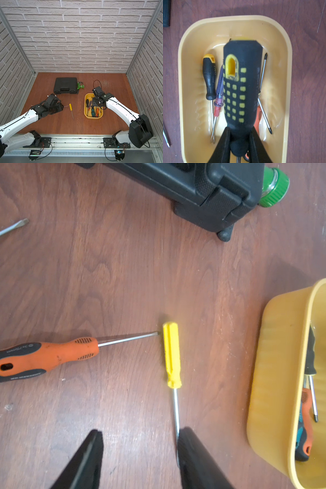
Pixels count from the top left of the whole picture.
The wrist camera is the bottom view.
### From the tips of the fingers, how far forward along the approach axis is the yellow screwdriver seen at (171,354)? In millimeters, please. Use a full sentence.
Projected onto the approach axis, the distance from the fingertips to the yellow screwdriver seen at (171,354) comes to 104 mm.

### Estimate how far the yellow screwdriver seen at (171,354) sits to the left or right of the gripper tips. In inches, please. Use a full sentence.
The horizontal offset in the image from the tool tip to the yellow screwdriver seen at (171,354) is 1.3 in to the right.

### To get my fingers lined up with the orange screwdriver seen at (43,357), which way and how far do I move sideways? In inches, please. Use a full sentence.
The side offset from the fingertips to the orange screwdriver seen at (43,357) works out to 3.0 in to the left.

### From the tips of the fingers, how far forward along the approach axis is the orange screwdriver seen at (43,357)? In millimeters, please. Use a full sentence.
In the pointing direction, the distance still to close between the jaws and the orange screwdriver seen at (43,357) is 56 mm.

